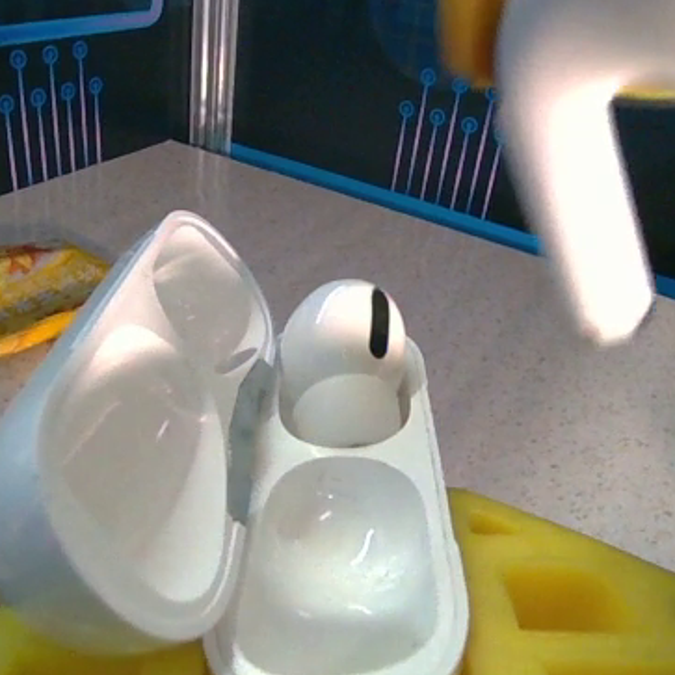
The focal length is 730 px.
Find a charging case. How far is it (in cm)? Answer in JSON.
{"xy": [153, 510], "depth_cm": 5.7}
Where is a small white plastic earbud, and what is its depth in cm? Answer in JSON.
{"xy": [343, 330], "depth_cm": 8.1}
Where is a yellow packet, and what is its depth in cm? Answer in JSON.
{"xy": [8, 296], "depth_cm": 51.0}
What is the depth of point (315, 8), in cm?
80.6
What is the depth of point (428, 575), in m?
0.06
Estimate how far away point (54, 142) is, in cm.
73.3
